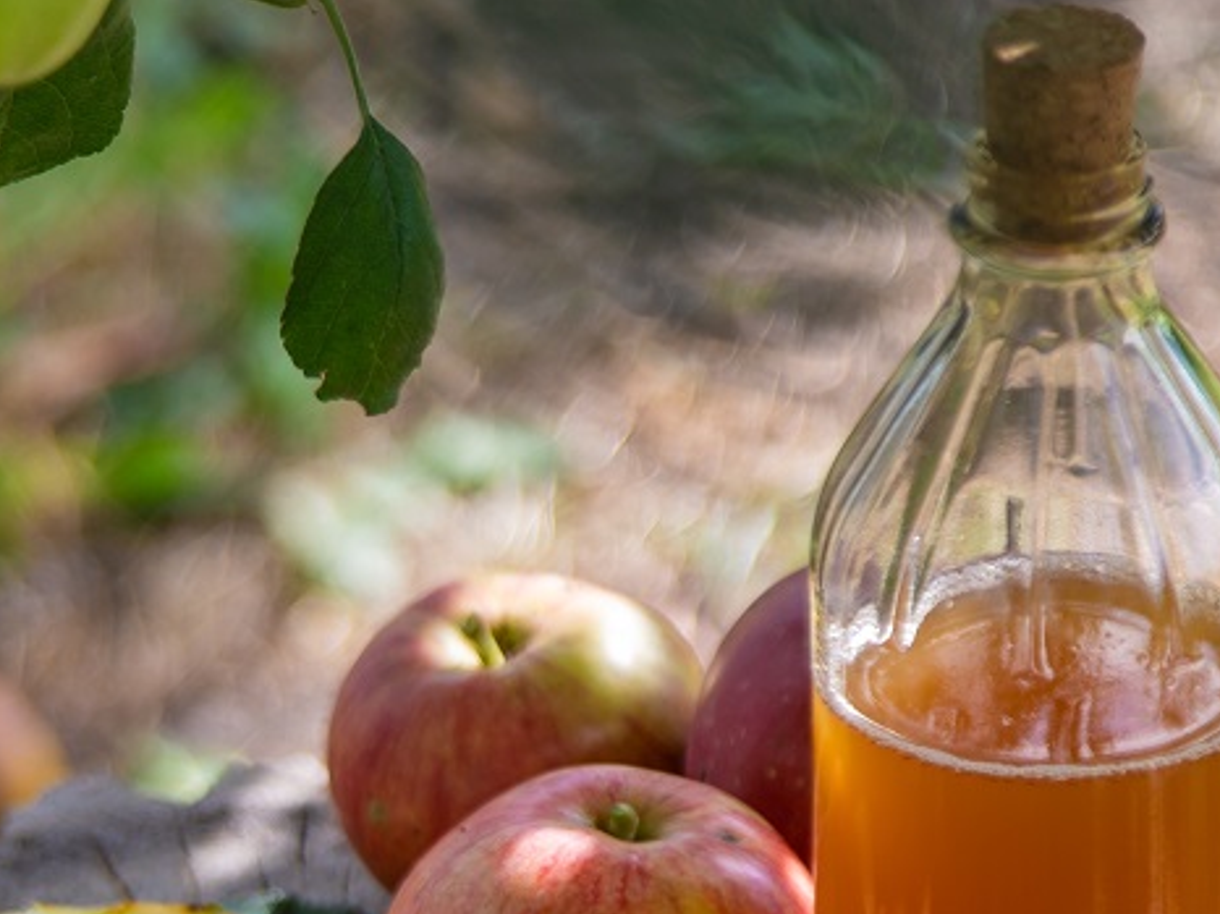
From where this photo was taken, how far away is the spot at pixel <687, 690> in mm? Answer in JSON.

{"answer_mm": 899}

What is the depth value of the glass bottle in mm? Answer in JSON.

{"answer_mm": 740}

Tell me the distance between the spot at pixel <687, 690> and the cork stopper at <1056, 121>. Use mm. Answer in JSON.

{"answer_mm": 222}

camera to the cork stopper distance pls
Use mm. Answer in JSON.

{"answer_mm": 699}

